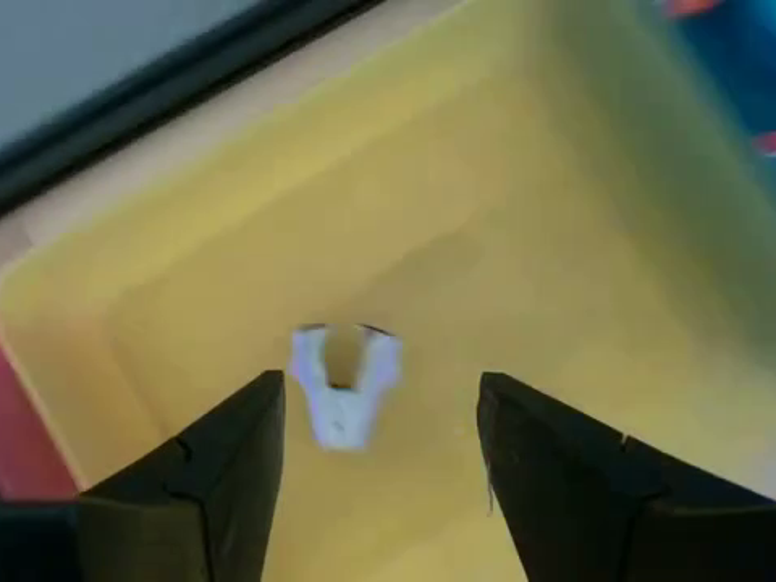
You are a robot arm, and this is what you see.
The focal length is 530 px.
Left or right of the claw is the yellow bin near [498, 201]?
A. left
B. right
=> B.
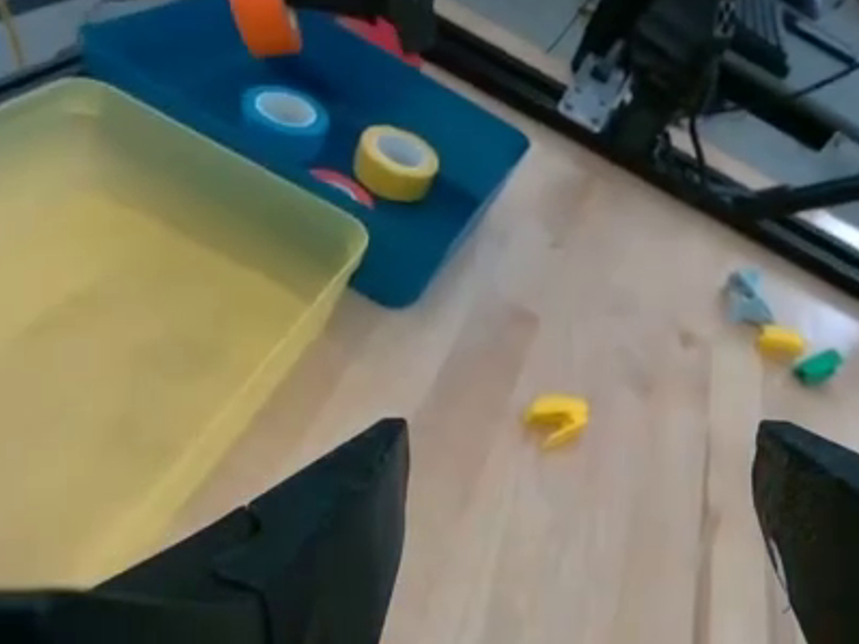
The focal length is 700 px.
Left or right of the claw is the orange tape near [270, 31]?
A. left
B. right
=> A.
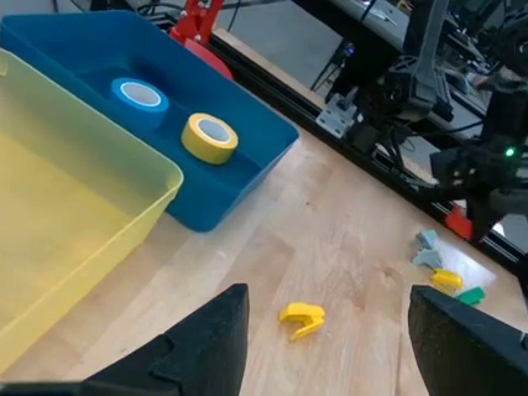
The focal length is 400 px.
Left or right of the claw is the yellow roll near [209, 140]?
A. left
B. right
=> A.
